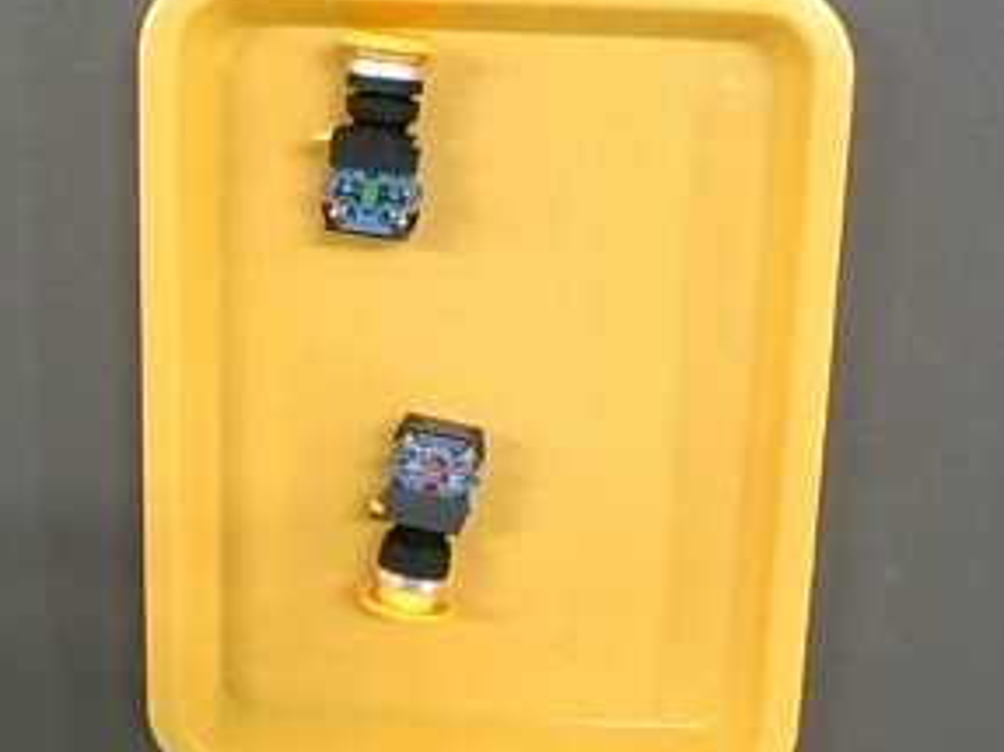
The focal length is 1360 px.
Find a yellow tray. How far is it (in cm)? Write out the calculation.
Pixel: (603, 295)
Edge pixels: (146, 369), (828, 396)
Span in pixels = sqrt((828 - 146)^2 + (396 - 369)^2) = 683 px
Physical span ≈ 26.5 cm
Distance = focal length * physical span / span in pixels = 1360 * 26.5 / 683 = 52.8 cm
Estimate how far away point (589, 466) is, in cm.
55.8
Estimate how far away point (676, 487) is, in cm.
55.9
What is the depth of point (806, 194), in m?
0.509
